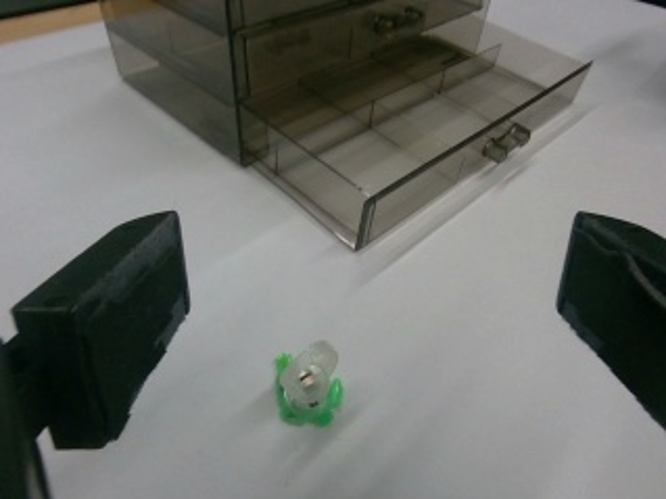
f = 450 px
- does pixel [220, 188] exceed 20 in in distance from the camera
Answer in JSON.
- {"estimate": false}
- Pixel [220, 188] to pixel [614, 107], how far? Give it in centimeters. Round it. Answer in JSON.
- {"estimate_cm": 28}
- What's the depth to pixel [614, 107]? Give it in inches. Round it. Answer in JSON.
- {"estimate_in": 13}
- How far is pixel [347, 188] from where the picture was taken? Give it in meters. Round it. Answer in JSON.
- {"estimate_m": 0.19}
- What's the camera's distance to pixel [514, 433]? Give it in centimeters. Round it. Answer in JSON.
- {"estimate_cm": 15}
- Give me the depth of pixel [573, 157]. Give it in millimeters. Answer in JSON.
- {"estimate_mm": 272}
